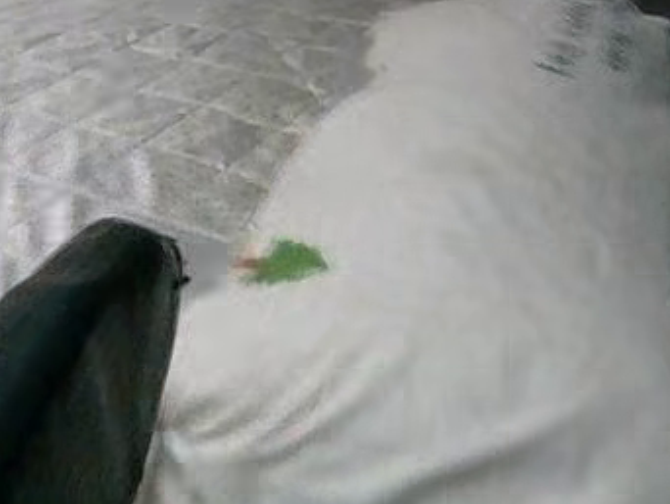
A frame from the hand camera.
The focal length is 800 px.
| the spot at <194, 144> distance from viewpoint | 81.0 cm |
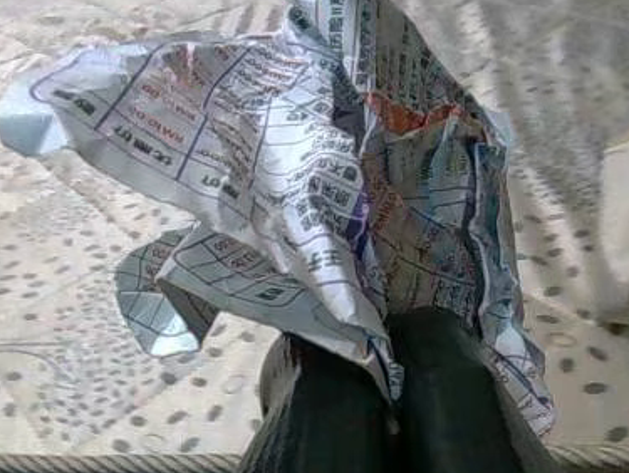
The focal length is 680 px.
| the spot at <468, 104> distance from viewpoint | 13.7 cm |
